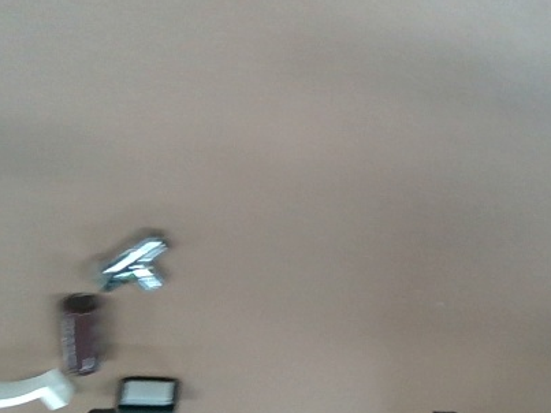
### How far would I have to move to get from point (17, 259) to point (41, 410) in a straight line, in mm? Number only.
151

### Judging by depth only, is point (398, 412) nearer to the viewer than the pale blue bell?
not in this picture

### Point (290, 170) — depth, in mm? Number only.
403

